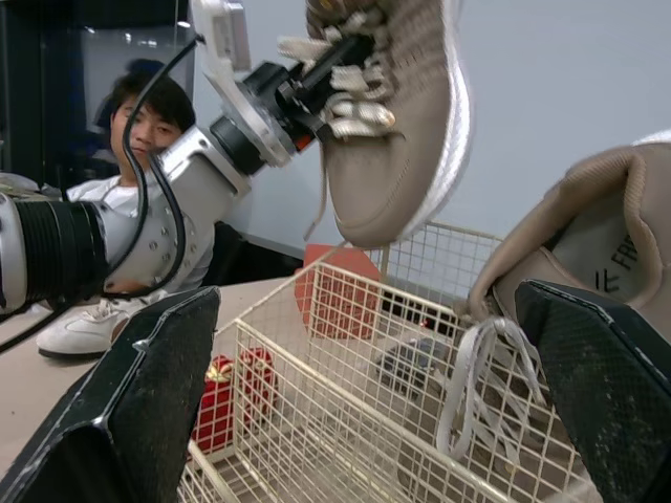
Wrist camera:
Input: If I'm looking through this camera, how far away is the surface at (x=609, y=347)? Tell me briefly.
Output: The depth is 6.8 centimetres.
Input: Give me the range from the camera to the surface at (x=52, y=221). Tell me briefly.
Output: I'd estimate 22.2 centimetres.
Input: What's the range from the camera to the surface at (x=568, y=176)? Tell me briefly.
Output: 17.2 centimetres, roughly.
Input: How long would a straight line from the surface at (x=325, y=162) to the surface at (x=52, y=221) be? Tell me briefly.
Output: Looks like 16.2 centimetres.
